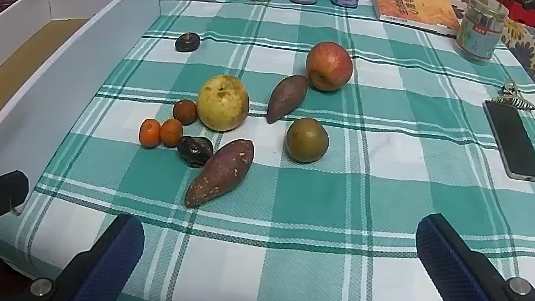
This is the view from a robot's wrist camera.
the red apple @ (329, 66) real width = 65 millimetres
the book @ (426, 12) or the red apple @ (329, 66) farther away = the book
measured depth of the small bright orange @ (148, 133) = 351 millimetres
the yellow apple @ (221, 100) range from camera = 364 millimetres
